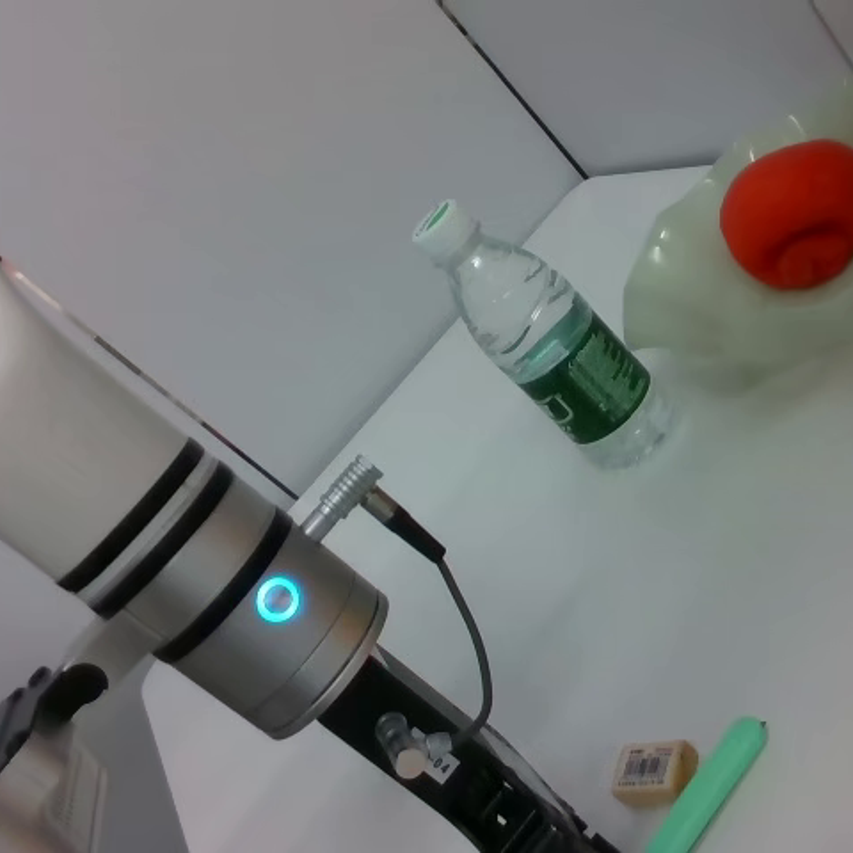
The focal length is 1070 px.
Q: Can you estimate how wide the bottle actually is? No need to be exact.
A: About 2 inches.
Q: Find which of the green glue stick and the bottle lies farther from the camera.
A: The bottle.
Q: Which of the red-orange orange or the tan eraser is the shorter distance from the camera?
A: The tan eraser.
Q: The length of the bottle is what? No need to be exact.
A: About 7 inches.
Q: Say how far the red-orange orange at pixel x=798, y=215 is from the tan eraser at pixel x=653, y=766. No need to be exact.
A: About 12 inches.
